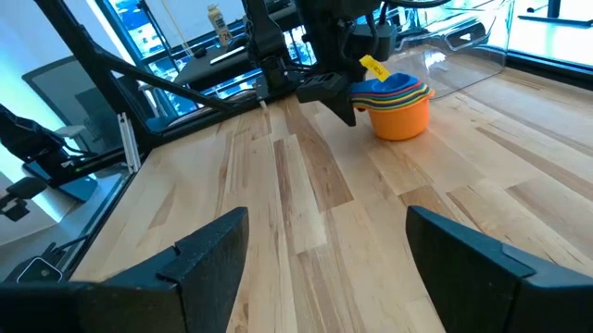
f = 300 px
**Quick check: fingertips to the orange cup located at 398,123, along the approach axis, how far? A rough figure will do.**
297 mm

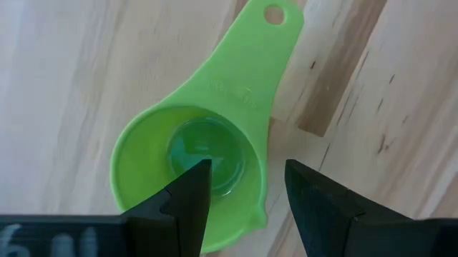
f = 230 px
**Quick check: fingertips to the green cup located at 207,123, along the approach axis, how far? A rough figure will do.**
48 mm

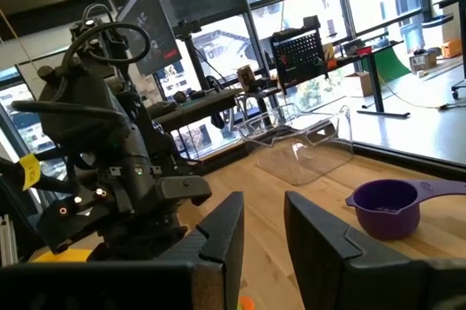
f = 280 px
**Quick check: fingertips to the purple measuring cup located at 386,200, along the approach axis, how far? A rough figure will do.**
226 mm

